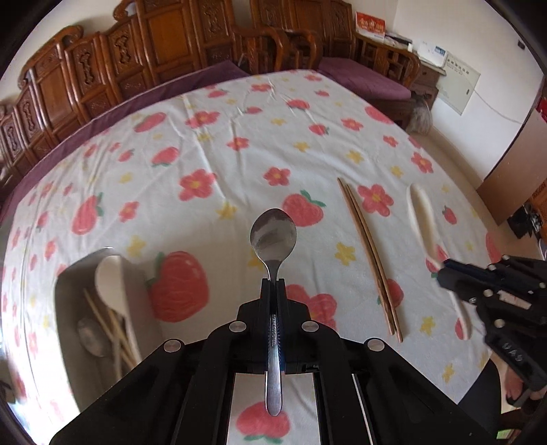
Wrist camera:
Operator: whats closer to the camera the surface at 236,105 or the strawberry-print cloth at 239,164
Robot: the strawberry-print cloth at 239,164
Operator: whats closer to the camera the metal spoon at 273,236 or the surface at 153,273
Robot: the metal spoon at 273,236
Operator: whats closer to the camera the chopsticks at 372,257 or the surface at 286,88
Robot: the chopsticks at 372,257
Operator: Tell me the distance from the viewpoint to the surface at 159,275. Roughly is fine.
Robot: 21 cm
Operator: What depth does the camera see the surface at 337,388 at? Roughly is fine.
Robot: 5 cm
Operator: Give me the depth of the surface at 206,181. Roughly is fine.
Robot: 27 cm
